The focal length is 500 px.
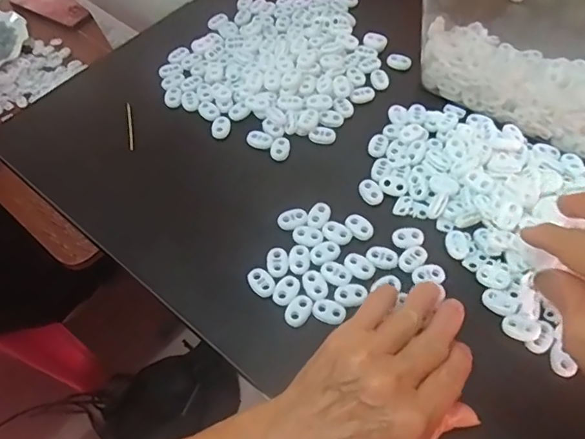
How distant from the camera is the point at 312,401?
26.9 centimetres

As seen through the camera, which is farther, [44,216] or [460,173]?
[44,216]

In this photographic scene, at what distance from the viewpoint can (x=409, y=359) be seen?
270 mm

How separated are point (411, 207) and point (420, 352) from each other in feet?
0.44

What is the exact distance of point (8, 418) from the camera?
0.90 m

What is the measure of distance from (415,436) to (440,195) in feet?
0.62

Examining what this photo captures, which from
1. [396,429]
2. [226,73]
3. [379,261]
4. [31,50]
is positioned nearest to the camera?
[396,429]

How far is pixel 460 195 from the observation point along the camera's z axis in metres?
0.38

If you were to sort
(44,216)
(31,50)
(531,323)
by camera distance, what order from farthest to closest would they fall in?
(31,50)
(44,216)
(531,323)

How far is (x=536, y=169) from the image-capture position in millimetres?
381

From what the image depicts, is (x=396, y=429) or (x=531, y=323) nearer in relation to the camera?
(x=396, y=429)

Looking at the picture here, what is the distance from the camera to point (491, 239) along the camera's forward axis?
35.2 cm

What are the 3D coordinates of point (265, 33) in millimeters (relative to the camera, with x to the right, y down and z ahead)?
(-27, -185, 498)

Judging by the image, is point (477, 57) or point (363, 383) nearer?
point (363, 383)

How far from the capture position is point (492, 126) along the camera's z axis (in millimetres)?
415

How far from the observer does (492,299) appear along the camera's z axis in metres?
0.34

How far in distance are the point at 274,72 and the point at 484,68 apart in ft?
0.58

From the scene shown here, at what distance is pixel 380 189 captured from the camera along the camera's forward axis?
39.0 centimetres

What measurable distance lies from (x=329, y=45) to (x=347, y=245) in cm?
21.4

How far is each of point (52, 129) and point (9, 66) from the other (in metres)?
0.43

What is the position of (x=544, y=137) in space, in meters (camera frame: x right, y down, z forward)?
(0.205, -0.067, 0.410)

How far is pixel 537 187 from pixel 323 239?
160 millimetres

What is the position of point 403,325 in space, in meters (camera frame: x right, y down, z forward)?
(0.063, 0.060, 0.285)
